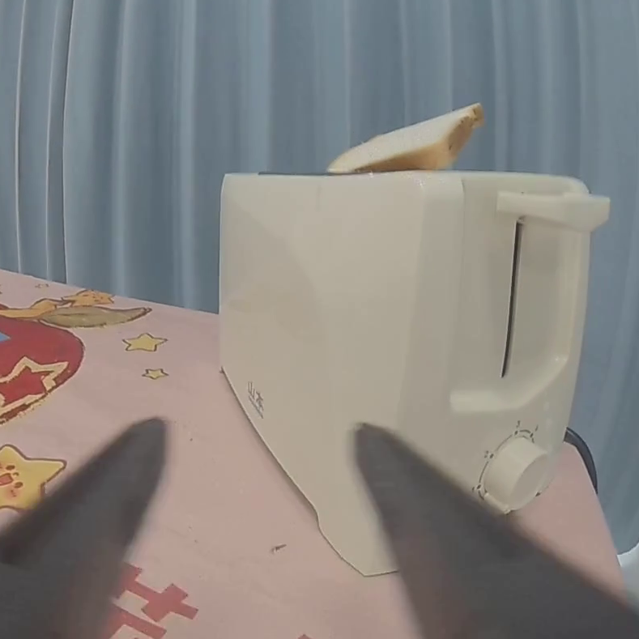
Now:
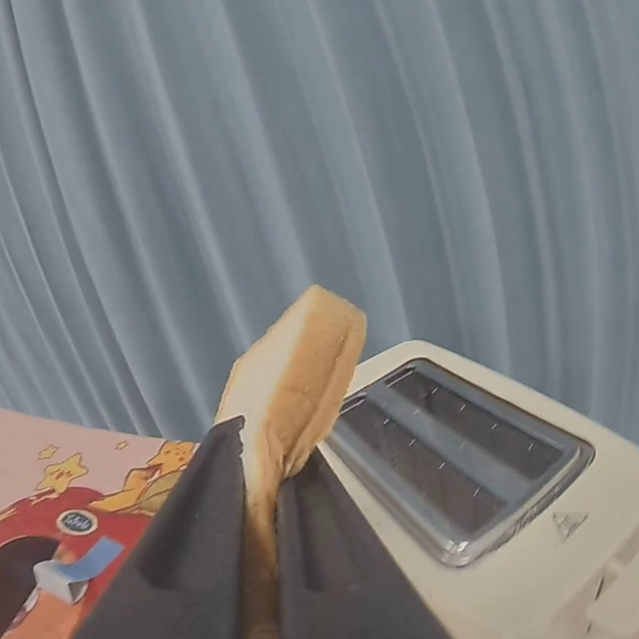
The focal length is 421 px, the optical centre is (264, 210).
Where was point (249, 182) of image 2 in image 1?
[240, 126]
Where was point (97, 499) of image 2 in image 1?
[0, 309]
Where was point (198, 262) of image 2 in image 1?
[167, 196]
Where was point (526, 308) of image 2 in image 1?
hidden
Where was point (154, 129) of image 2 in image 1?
[170, 62]
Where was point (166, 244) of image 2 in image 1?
[144, 169]
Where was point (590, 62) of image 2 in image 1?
[571, 95]
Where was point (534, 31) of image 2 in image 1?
[527, 57]
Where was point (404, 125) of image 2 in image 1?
[393, 109]
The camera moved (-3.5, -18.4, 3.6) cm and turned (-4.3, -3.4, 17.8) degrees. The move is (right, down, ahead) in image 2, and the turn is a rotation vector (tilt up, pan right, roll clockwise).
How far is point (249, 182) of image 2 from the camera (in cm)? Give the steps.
Match in image 1: (240, 126)
Lens distortion: small
Corrected for the turn = (240, 126) rotated by (4.3, 3.4, -17.8) degrees = (235, 101)
Shift in y = 101 − 182 = -81 px
Pixels from centre = 101 − 210 = -109 px
Depth = (focal length × move down − pixels from centre × move ahead) ÷ shift = (421 × (-18.4) − (-109) × 3.6) ÷ (-81) = (-7746.4 − (-392.4)) ÷ (-81) = -7354 ÷ (-81) = 90.8 cm
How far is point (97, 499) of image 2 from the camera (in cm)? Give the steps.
Match in image 1: (0, 309)
Lens distortion: too large to triangulate
Depth by eye ≈ 43.1 cm
